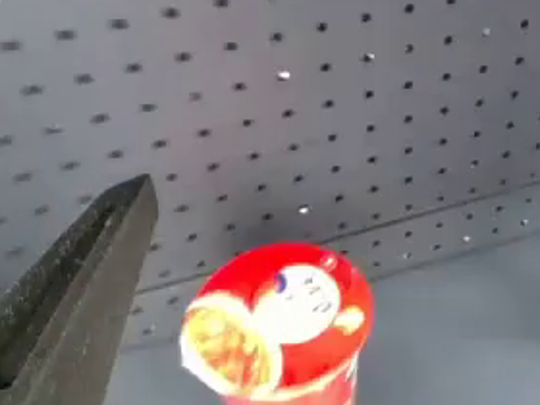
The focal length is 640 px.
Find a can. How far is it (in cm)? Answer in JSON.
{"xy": [276, 330], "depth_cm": 31.8}
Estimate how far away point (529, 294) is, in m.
0.456
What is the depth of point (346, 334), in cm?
31.4
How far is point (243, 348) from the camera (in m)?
0.312
